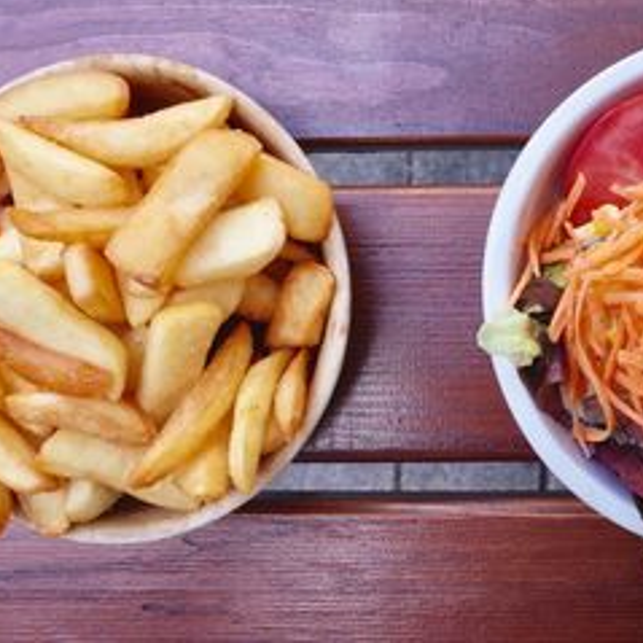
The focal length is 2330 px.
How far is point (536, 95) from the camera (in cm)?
86.8
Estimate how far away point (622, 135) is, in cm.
76.3
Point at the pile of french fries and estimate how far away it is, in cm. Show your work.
Pixel: (108, 302)
Edges: (60, 76), (162, 507)
Span in pixels = √((162 - 60)² + (507 - 76)²) = 443 px
Real span ≈ 14.9 cm
Depth = focal length × real span / span in pixels = 2330 × 14.9 / 443 = 78.4 cm
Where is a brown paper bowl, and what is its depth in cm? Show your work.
Pixel: (146, 98)
Edges: (22, 517), (211, 76)
Span in pixels = √((211 - 22)² + (517 - 76)²) = 480 px
Real span ≈ 16.9 cm
Depth = focal length × real span / span in pixels = 2330 × 16.9 / 480 = 82.0 cm
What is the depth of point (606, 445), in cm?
77.7
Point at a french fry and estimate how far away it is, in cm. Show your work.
Pixel: (135, 133)
Edges: (25, 125), (227, 117)
Span in pixels = √((227 - 25)² + (125 - 117)²) = 202 px
Real span ≈ 6.8 cm
Depth = focal length × real span / span in pixels = 2330 × 6.8 / 202 = 78.4 cm
